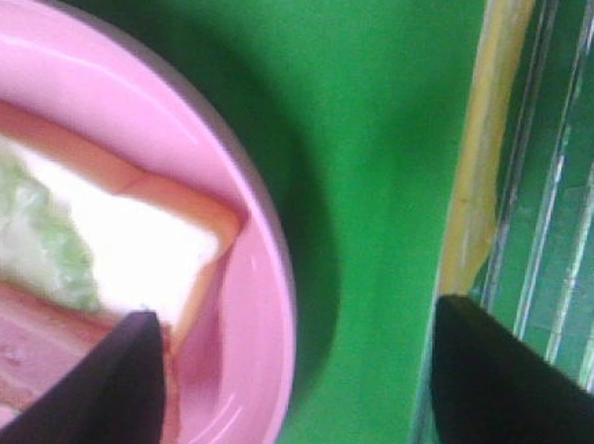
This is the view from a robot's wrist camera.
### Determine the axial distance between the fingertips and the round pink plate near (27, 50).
13.1 cm

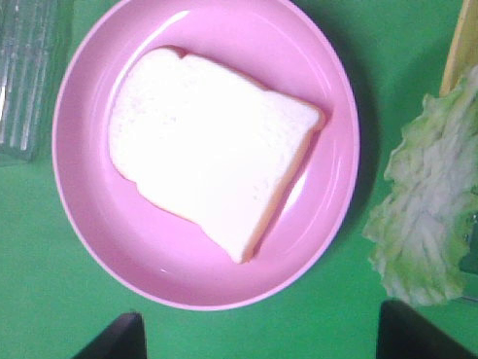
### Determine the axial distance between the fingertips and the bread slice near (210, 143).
20.0 cm

